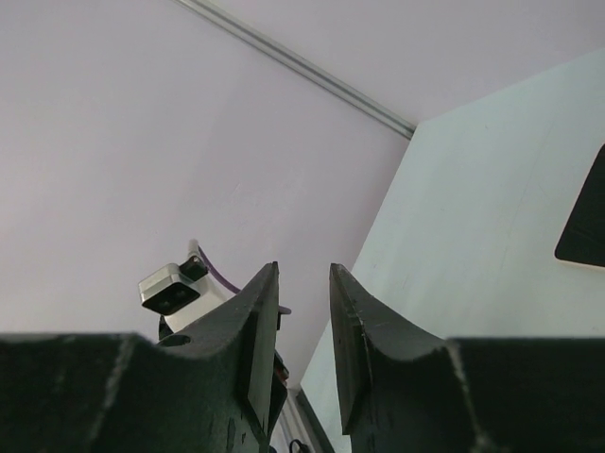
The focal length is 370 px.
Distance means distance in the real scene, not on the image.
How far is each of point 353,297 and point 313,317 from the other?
0.840m

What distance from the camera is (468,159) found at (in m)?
0.647

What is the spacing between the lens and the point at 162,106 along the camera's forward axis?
822mm

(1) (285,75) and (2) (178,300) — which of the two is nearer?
(2) (178,300)

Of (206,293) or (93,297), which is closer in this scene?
(206,293)

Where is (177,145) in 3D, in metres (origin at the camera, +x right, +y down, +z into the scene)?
(-0.293, -0.188, 0.833)

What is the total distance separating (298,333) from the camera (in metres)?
0.912

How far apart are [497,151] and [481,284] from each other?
0.228 m

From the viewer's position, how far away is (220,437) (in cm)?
6.3

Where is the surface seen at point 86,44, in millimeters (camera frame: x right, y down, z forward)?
(-473, -396, 784)

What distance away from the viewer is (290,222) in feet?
2.949

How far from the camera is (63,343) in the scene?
0.113ft

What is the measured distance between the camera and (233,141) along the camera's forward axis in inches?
33.91

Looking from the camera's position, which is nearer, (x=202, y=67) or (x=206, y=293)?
(x=206, y=293)

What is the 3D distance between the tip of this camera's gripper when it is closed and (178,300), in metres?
0.226

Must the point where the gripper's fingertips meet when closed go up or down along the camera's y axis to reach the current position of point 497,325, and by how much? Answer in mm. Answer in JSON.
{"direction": "down", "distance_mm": 98}

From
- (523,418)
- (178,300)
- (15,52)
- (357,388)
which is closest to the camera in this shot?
(523,418)

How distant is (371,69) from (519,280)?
0.541 meters

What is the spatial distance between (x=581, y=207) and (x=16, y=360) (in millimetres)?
478

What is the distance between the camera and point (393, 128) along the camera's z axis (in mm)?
941

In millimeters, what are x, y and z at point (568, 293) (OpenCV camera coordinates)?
(267, 65, 372)

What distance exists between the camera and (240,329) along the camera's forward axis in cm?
8.2

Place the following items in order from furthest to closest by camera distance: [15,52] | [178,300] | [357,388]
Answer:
[15,52]
[178,300]
[357,388]

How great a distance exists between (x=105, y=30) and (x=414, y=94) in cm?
68.3

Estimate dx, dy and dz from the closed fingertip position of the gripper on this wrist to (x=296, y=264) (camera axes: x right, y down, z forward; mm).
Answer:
(-24, 71, 756)

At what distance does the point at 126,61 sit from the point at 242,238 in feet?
1.526

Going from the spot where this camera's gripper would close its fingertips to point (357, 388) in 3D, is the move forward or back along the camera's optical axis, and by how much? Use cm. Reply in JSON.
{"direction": "back", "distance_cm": 8.3}
